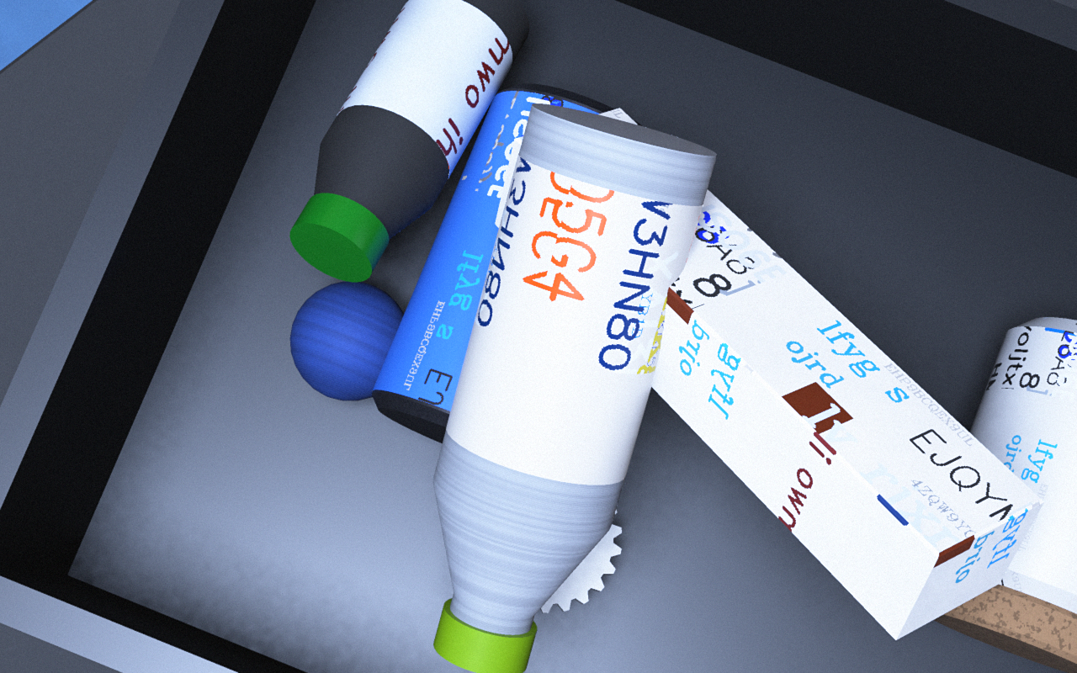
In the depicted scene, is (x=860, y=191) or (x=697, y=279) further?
(x=860, y=191)

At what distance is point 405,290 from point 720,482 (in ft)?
0.445

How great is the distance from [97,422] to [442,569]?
0.441 feet

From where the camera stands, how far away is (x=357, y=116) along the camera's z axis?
0.627 metres

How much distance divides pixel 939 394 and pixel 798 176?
9.6cm

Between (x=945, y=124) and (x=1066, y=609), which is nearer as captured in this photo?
(x=1066, y=609)

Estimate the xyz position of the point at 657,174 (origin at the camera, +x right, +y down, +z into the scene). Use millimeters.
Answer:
(33, -45, 532)

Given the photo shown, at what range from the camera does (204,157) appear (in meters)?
0.647

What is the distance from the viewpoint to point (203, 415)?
69.4 centimetres

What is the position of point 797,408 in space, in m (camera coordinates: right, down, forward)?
(0.071, 0.020, 0.522)

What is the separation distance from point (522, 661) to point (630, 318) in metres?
0.116

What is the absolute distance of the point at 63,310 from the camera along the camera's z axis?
1.905ft

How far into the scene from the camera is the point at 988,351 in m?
0.700

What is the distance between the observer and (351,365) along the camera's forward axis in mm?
657

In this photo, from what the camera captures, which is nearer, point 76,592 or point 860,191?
point 76,592

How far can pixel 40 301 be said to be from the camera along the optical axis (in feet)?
2.304

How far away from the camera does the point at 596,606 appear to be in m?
0.685
